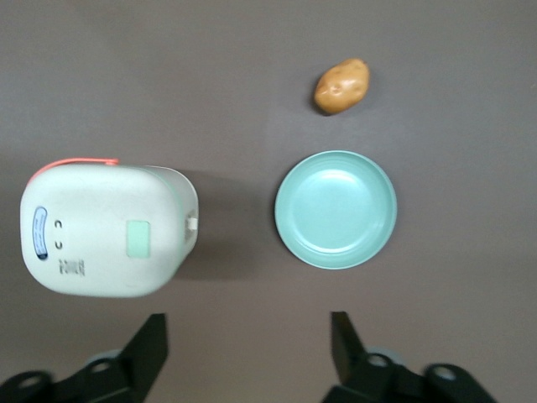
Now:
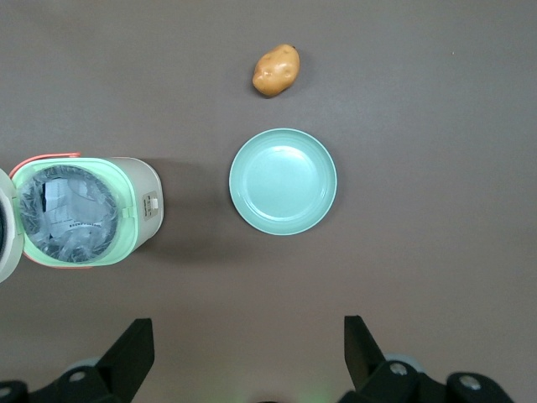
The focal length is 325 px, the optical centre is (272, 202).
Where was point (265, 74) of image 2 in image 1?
[332, 89]
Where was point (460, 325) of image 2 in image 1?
[510, 383]
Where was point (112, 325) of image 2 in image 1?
hidden
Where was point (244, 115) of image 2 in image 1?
[298, 132]
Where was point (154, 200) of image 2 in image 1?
[193, 219]
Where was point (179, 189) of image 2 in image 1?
[215, 207]
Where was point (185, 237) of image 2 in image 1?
[216, 261]
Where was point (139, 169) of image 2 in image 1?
[180, 183]
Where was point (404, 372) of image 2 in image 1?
on the gripper
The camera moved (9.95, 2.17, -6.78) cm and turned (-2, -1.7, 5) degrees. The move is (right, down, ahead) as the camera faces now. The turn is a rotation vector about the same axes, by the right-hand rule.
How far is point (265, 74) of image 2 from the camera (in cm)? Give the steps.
Same point in image 1: (332, 89)
Lens distortion: small
Without the rotation = (332, 89) rotated by (2, 1.7, -5) degrees = (332, 70)
Disparity in x = 332 - 265 = 67 px
Pixels from centre = 332 - 272 = 60 px
Depth = (focal length × move right - pixels from centre × move ahead) / disparity = (325 × 9.95 - 60 × (-6.78)) / 67 = (3233.75 - (-406.8)) / 67 = 3640.55 / 67 = 54.3 cm
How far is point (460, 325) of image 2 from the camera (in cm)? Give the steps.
Same point in image 1: (510, 383)
Lens distortion: small
Without the rotation = (510, 383) rotated by (2, 1.7, -5) degrees = (535, 351)
Disparity in x = 535 - 460 = 75 px
Pixels from centre = 535 - 272 = 263 px
Depth = (focal length × move right - pixels from centre × move ahead) / disparity = (325 × 9.95 - 263 × (-6.78)) / 75 = (3233.75 - (-1783.14)) / 75 = 5016.89 / 75 = 66.9 cm
